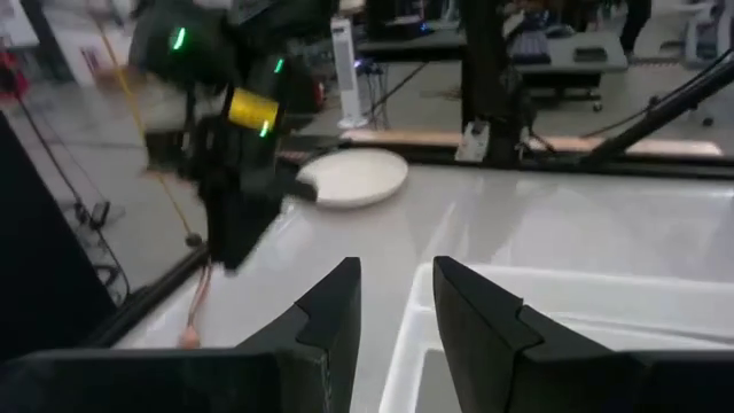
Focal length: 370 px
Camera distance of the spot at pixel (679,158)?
I'd estimate 601mm.

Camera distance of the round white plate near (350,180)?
I'd estimate 666mm.

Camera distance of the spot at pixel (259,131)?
I'd estimate 309mm.

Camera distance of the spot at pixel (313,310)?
I'd estimate 71mm.

